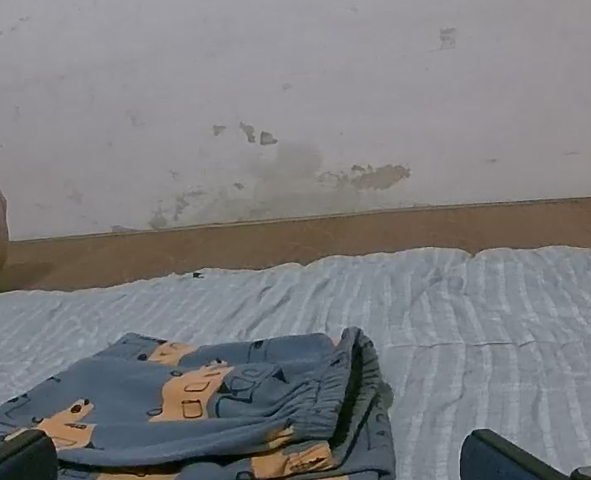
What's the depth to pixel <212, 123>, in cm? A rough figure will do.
roughly 156 cm

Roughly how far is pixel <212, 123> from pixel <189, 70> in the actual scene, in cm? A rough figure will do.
roughly 15 cm

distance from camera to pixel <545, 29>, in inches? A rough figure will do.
roughly 53 in

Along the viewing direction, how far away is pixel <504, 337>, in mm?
roughly 442 mm

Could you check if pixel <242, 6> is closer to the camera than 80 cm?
no

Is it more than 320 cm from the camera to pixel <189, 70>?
no

